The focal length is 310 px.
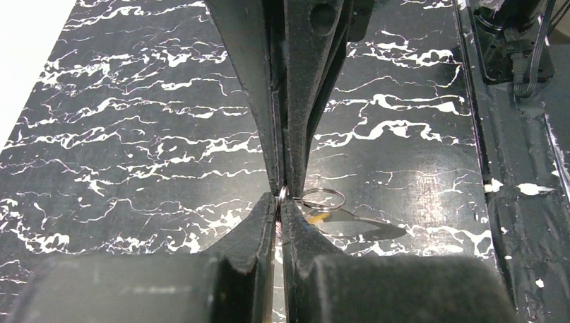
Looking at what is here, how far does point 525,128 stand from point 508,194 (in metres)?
0.081

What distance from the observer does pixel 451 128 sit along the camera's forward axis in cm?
34.9

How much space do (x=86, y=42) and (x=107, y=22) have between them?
0.182 feet

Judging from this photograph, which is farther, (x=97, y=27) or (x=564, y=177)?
(x=97, y=27)

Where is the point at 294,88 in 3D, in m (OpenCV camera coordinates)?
(0.003, -0.025, 0.107)

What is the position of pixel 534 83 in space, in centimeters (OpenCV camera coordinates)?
(26.7, -8.4, 32.5)

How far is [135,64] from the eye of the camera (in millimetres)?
512

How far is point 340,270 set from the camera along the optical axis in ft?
0.107

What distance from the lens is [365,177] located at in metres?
0.348

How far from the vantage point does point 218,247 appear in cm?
8.2

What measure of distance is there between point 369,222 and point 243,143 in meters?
0.186

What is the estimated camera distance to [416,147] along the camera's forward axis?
349 millimetres

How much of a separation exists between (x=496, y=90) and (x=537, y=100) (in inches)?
1.62

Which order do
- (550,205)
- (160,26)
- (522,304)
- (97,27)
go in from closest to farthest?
(522,304) < (550,205) < (160,26) < (97,27)

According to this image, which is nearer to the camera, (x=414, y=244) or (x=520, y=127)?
(x=414, y=244)

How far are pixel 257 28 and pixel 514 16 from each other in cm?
40.4

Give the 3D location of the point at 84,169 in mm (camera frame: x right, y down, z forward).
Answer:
(-295, 13, 442)

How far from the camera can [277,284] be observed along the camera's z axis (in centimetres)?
32.0

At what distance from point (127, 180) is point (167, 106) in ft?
0.405

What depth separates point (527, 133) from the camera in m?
0.331

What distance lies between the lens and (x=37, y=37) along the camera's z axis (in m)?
0.573

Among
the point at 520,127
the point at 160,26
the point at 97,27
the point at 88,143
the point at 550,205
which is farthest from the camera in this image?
the point at 97,27

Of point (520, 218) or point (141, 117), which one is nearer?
point (520, 218)
